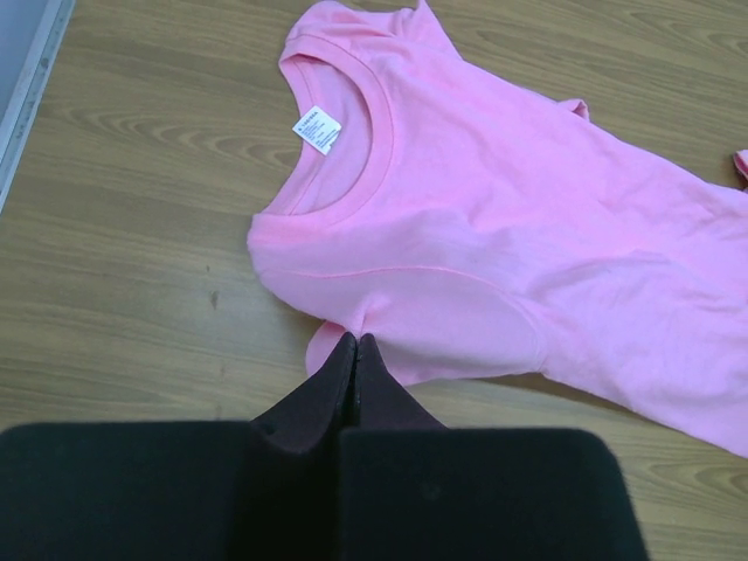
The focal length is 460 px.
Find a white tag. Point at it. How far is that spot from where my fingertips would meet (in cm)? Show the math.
Where the fingertips would meet: at (357, 343), depth ≈ 14.9 cm
White tag: at (317, 129), depth ≈ 39.7 cm
Ahead = object depth − fingertip depth = 39.7 − 14.9 = 24.8 cm
Right of the fingertips ≈ -4.6 cm
Down from the fingertips ≈ -15.5 cm
Straight-line distance = √(ahead² + right² + down²) = √(24.8² + (-4.6)² + (-15.5)²) = 29.6 cm
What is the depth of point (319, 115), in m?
0.40
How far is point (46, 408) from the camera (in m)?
0.33
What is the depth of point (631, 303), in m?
0.40
